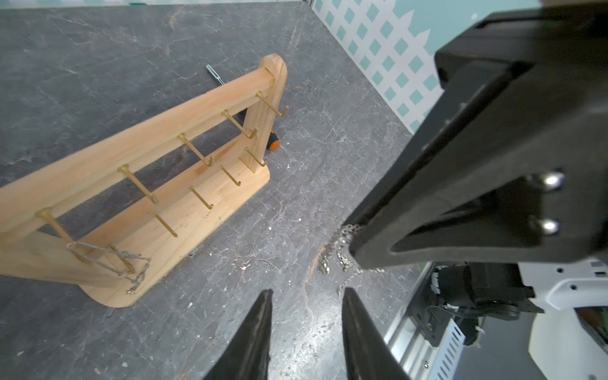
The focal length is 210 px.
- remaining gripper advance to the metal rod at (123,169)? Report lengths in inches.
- 2.3in
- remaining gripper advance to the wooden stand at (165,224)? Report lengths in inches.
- 4.3in
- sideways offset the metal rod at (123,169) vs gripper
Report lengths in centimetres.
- Left by 11.4cm
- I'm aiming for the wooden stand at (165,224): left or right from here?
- Left
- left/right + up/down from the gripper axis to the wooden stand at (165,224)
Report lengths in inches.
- Left by 5.5in; down by 1.6in
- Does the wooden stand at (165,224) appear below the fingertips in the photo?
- No
